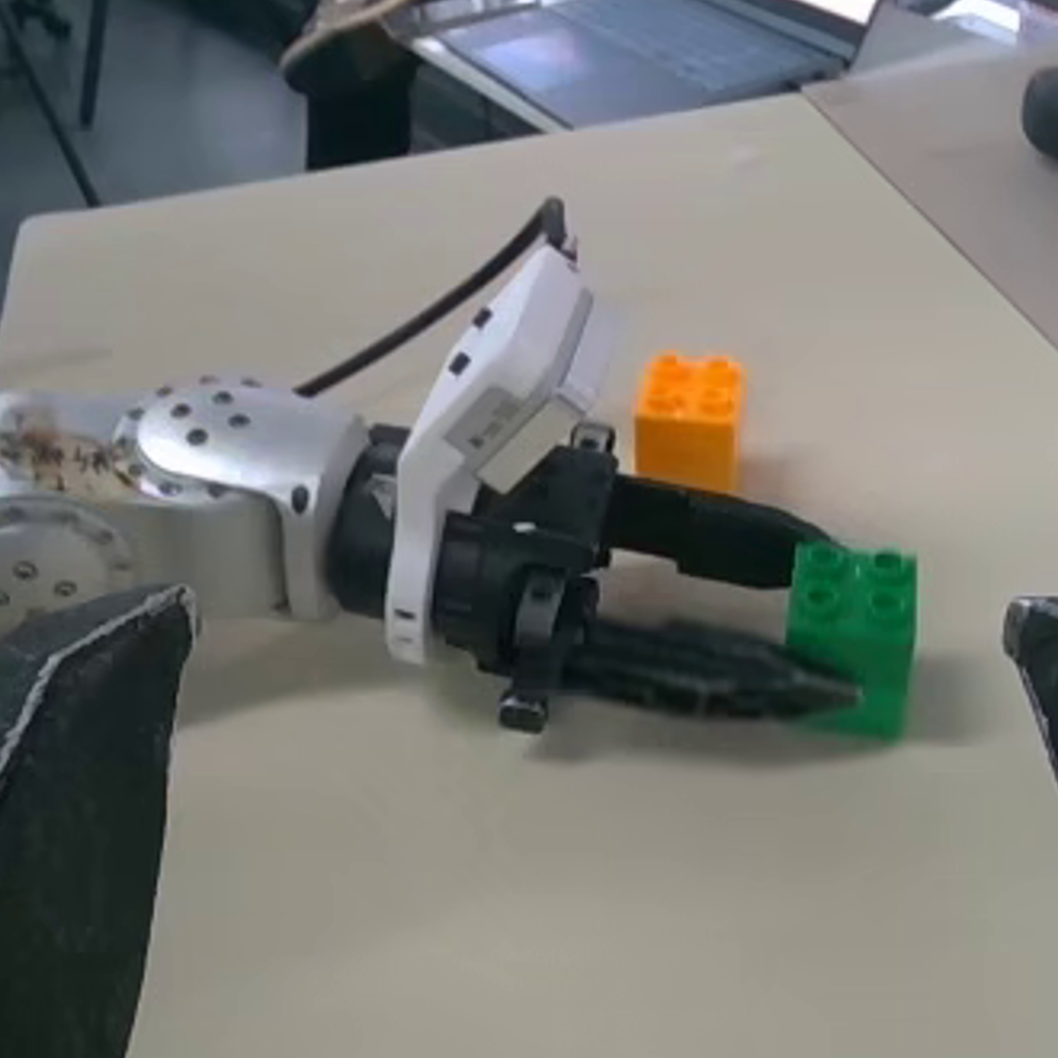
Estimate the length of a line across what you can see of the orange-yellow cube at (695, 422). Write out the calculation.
Real size ~ 3.1 cm
Edge pixels: (633, 420), (738, 425)
Size in the image = sqrt((738 - 633)**2 + (425 - 420)**2) = 105 px
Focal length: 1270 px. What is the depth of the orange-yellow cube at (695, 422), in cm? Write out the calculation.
Depth = focal length * real size / size in the image = 1270 * 3.1 / 105 = 37.5 cm
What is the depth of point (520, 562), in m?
0.306
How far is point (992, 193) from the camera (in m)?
0.550
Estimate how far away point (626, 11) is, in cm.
119.5
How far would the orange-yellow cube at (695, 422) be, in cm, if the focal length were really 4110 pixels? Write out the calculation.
Depth = focal length * real size / size in the image = 4110 * 3.1 / 105 = 121.3 cm
